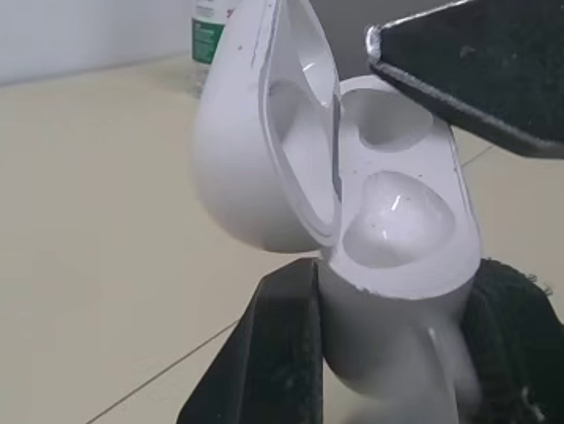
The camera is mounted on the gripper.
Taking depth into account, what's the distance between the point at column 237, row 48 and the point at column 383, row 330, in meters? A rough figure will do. ~0.04m
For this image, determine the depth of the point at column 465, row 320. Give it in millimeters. ~76mm
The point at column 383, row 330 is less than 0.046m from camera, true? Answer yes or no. no
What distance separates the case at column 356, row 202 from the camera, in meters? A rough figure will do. ~0.08m
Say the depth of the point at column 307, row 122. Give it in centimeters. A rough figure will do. ~8cm
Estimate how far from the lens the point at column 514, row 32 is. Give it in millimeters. ~90mm
